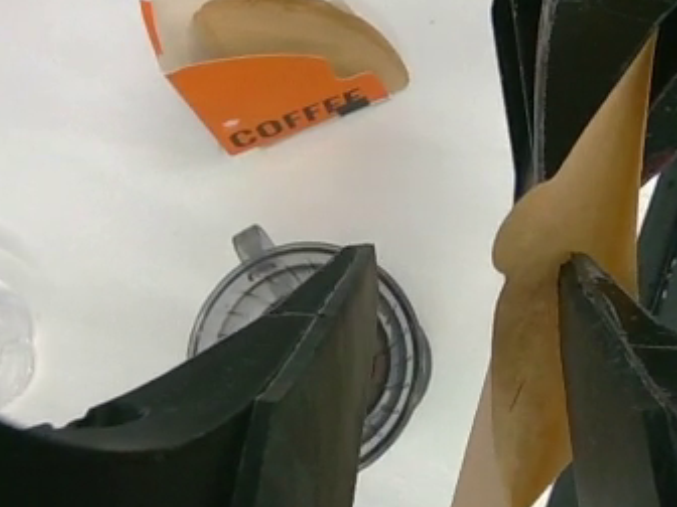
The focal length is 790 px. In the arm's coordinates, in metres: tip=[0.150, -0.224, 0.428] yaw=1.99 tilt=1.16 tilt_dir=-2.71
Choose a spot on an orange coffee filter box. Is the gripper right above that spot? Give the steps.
Orange coffee filter box: at (271, 61)
Going straight down, the gripper lands at: (492, 369)
Error right in the picture ≈ -0.135 m
Error up in the picture ≈ 0.181 m
Picture right, in the arm's axes = (cos(yaw), sin(yaw)) = (cos(1.99), sin(1.99)) = (-0.407, 0.913)
Picture up, in the arm's axes = (-sin(yaw), cos(yaw)) = (-0.913, -0.407)
Move = error right × picture right + error up × picture up = -0.135 × (-0.407, 0.913) + 0.181 × (-0.913, -0.407) = (-0.110, -0.197) m
Target = tip + move = (0.150, -0.224) + (-0.110, -0.197) = (0.040, -0.421) m
Distance to move = √((-0.110)² + (-0.197)²) = 0.226 m
Lined up (within 0.02 m)? 0.226 ≥ 0.02, so no
